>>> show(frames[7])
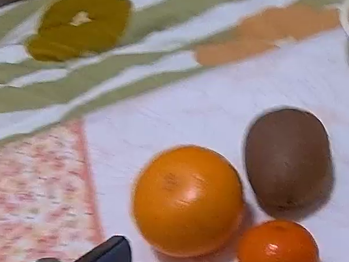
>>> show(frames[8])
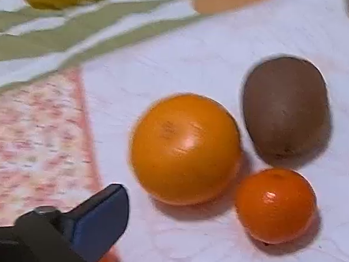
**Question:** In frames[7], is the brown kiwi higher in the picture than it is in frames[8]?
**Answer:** no

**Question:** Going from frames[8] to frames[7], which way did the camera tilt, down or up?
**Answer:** up

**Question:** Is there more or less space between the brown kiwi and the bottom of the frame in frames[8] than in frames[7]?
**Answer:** more

